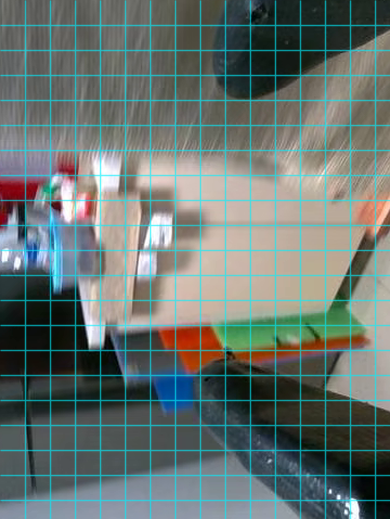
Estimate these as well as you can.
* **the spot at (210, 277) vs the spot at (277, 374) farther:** The spot at (210, 277).
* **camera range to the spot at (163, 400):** 100.6 cm.
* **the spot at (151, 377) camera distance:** 99.6 cm.
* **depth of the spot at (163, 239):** 89.8 cm.
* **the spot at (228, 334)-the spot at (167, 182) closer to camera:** The spot at (167, 182).
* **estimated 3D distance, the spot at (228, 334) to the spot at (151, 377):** 21.9 cm.
